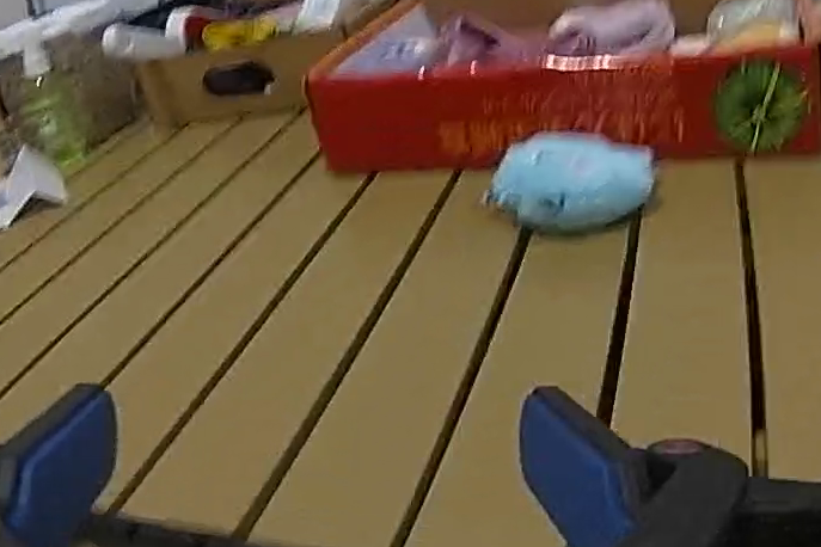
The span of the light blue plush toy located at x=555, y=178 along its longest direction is 9cm.
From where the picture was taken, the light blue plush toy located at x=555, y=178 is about 45cm away.
